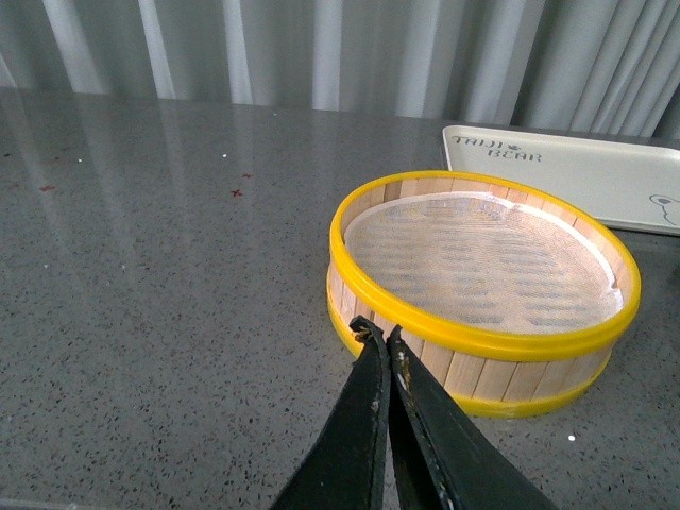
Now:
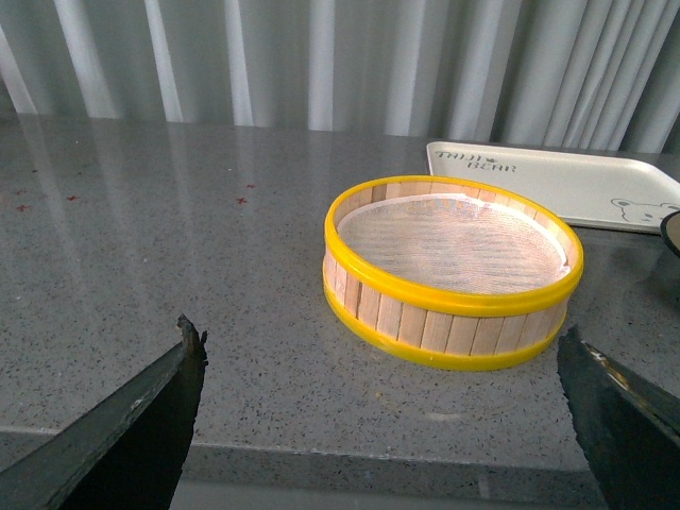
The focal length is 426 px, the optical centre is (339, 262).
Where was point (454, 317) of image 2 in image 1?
[486, 360]
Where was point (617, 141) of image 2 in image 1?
[651, 128]
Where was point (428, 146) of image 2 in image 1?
[444, 130]
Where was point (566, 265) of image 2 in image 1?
[615, 286]
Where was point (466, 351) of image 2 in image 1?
[499, 396]
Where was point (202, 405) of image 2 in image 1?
[179, 463]
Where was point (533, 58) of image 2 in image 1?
[565, 33]
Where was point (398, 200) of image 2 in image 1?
[415, 198]
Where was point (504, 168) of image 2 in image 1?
[528, 157]
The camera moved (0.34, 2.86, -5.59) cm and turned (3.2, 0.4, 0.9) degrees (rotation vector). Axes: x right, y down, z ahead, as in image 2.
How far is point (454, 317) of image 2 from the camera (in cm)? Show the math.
Match in image 1: (486, 360)
Lens distortion: small
Corrected for the turn = (486, 360) rotated by (-3.2, -0.4, -0.9) degrees = (486, 383)
Shift in y = 383 − 317 = 66 px
Pixels from centre = 383 − 262 = 121 px
Depth = (focal length × move down − pixels from centre × move ahead) / shift = (426 × 2.86 − 121 × (-5.59)) / 66 = (1218.36 − (-676.39)) / 66 = 1894.75 / 66 = 28.7 cm
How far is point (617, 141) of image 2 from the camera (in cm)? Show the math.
Match in image 1: (651, 128)
Lens distortion: small
Corrected for the turn = (651, 128) rotated by (-3.2, -0.4, -0.9) degrees = (640, 150)
Shift in x = 640 − 617 = 23 px
Pixels from centre = 640 − 339 = 301 px
Depth = (focal length × move right − pixels from centre × move ahead) / shift = (426 × 0.34 − 301 × (-5.59)) / 23 = (144.84 − (-1682.59)) / 23 = 1827.43 / 23 = 79.5 cm
